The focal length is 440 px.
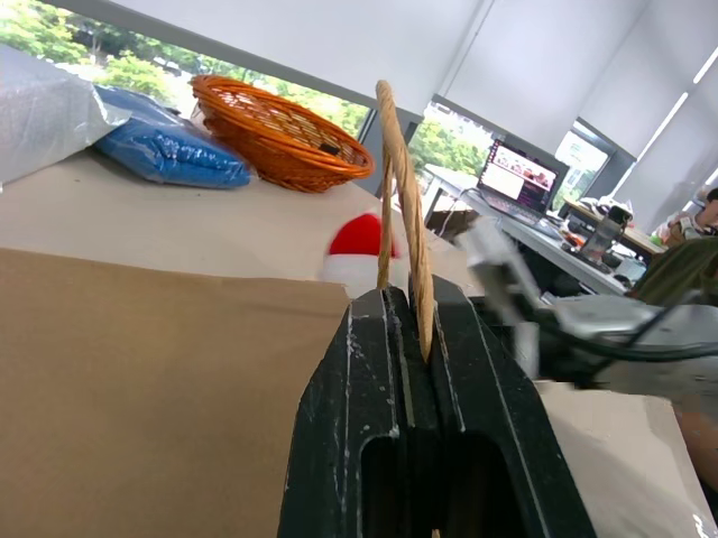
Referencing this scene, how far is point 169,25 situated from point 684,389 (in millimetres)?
836

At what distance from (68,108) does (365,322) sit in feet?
1.334

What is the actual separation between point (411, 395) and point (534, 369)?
9.17 inches

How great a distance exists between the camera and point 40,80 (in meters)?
0.332

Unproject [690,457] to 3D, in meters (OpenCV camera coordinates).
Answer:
(0.356, 0.203, 0.472)

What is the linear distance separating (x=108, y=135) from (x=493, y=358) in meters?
0.448

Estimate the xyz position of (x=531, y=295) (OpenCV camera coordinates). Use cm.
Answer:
(10.2, 1.5, 26.3)

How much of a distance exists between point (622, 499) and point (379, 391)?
0.380 m

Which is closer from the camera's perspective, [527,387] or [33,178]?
[527,387]

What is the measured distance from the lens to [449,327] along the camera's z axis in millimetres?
69

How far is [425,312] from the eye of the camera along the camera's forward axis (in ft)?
0.229

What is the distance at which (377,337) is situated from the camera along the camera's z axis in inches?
2.72

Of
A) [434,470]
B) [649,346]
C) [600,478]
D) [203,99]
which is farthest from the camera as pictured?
[203,99]

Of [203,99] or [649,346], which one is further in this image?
[203,99]

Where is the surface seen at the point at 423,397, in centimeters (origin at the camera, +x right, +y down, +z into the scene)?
(0.9, 1.8, 6.2)

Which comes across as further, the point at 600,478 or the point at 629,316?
the point at 600,478

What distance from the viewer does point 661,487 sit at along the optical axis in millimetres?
382

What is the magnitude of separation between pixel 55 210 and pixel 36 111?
74mm

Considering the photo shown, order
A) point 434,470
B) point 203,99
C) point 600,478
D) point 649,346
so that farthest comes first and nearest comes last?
point 203,99 > point 600,478 > point 649,346 > point 434,470

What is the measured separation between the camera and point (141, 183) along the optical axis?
1.437 feet

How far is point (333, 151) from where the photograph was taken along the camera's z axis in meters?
0.706

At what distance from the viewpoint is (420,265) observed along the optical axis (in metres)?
0.073

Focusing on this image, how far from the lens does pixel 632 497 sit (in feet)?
1.143
